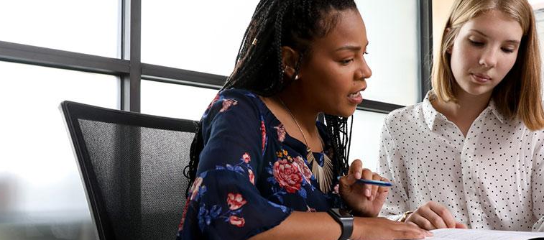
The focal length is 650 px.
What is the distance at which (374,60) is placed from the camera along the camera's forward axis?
2.99 m

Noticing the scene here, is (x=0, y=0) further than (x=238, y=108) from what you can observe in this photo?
Yes

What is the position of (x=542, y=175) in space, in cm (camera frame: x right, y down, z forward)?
(60, 12, 143)

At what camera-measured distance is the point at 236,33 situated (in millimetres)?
2304

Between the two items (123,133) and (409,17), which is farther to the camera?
(409,17)

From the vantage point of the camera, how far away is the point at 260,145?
1.01m

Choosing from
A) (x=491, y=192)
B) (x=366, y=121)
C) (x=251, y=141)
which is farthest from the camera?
(x=366, y=121)

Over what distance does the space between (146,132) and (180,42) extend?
1.00 meters

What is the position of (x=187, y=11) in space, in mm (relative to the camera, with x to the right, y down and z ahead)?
(-273, -352, 2129)

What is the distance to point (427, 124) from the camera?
5.09 feet

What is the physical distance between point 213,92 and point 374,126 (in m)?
1.01

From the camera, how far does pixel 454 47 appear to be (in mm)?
1520

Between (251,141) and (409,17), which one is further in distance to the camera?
(409,17)

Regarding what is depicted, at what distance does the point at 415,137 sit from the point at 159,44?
89cm

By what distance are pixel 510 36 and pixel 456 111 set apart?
0.22m

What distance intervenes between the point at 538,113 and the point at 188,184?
0.80 meters

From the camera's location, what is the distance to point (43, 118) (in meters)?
1.74

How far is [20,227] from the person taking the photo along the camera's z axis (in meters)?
1.64

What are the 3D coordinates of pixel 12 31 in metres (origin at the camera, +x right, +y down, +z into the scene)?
(-0.66, -0.23, 1.69)

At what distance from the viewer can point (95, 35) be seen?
1.89m

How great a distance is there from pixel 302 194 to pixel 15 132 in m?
0.94

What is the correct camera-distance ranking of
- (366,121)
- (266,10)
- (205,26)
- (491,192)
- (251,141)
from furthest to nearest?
(366,121) → (205,26) → (491,192) → (266,10) → (251,141)

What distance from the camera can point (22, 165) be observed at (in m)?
1.68
